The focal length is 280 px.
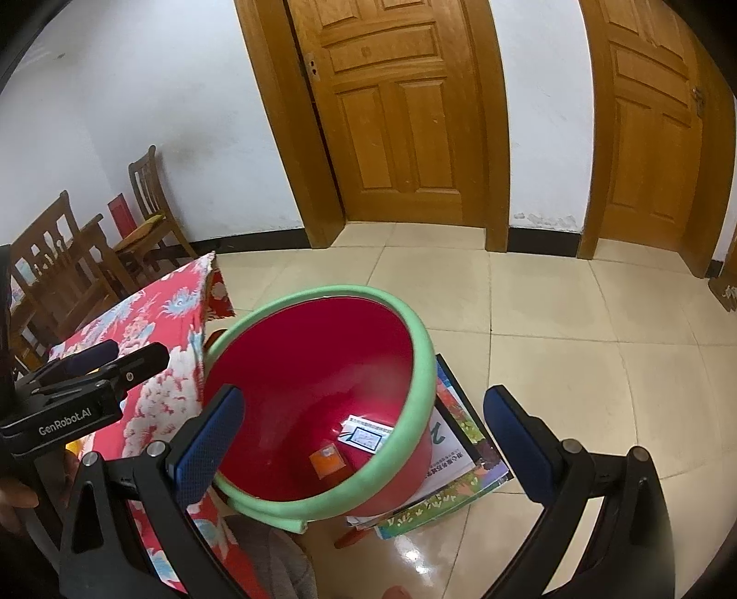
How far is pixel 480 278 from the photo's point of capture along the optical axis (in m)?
1.064

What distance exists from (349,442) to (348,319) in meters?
0.213

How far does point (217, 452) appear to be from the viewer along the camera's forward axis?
0.257ft

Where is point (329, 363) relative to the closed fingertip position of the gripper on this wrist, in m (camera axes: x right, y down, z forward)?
(-0.053, 0.045, 0.258)

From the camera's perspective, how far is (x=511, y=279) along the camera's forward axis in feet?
3.343

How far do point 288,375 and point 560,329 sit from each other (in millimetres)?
880

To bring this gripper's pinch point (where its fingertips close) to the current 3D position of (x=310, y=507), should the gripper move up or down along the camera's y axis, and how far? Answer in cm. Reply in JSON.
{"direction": "down", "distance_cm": 9.9}

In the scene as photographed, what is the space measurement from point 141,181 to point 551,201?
7.937 ft

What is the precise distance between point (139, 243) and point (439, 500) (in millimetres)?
1872

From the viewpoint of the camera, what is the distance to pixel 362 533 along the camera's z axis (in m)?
0.449

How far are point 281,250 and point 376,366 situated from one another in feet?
4.486

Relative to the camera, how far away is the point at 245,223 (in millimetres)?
1531

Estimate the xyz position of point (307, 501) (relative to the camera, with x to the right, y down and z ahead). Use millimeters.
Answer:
(-40, 132, 155)

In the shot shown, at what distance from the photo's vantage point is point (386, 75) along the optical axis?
96.2 centimetres

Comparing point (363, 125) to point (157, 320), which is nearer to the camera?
point (157, 320)

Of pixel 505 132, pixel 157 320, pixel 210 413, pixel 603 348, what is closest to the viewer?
pixel 210 413

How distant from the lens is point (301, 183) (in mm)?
1236

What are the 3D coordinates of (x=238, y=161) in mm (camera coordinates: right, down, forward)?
(-668, -752, 1234)

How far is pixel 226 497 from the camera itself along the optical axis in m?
0.173

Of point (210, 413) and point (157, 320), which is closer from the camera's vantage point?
point (210, 413)

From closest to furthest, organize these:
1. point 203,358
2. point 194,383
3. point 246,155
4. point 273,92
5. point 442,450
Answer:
1. point 194,383
2. point 203,358
3. point 442,450
4. point 273,92
5. point 246,155

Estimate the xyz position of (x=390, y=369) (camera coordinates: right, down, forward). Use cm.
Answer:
(3.1, 8.3, 36.3)

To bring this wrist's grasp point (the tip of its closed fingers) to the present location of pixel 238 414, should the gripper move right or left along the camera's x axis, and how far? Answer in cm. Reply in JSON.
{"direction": "left", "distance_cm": 5.3}

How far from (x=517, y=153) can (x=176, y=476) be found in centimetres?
117.9

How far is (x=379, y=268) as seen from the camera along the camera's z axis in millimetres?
1245

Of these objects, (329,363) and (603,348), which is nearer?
(329,363)

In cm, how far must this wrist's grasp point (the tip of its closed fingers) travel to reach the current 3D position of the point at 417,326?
10.9
